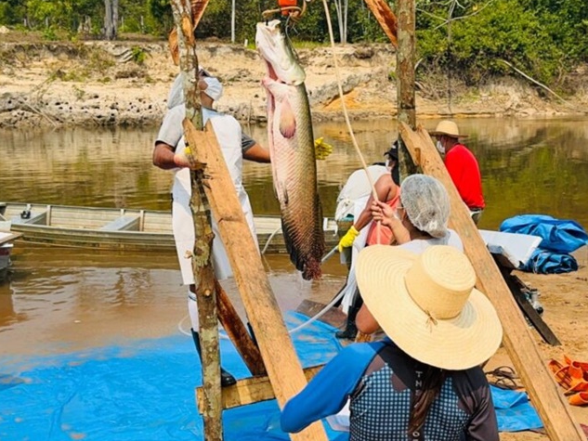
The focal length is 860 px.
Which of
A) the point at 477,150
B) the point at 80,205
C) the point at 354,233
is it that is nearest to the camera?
the point at 354,233

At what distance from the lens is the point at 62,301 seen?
11.2 m

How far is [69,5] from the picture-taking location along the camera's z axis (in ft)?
158

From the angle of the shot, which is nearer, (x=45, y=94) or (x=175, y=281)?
(x=175, y=281)

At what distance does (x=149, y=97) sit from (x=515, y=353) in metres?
37.7

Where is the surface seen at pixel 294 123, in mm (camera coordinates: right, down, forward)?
(4, -501, 4446)

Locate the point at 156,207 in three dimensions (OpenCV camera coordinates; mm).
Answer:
(-3019, -284, 18908)

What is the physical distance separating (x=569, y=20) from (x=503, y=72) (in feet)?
15.6

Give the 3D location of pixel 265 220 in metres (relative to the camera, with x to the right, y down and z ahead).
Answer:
(-0.47, 0.00, 14.10)

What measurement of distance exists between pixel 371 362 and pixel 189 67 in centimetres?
248

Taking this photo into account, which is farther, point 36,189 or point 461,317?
point 36,189

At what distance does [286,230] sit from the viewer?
4.70m

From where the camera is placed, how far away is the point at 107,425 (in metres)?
5.68

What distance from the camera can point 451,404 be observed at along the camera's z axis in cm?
264

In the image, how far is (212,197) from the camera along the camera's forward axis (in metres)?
4.56

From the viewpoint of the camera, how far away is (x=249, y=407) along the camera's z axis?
6126 mm

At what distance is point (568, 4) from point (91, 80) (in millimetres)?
24313

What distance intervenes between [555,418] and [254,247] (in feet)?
5.62

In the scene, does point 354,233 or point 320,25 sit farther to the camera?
point 320,25

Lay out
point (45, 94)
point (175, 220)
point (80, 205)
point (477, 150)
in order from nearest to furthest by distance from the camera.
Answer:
point (175, 220) → point (80, 205) → point (477, 150) → point (45, 94)

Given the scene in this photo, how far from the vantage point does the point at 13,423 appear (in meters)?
5.84

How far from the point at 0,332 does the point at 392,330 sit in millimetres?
8112

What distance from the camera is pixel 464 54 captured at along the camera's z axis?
42695 millimetres
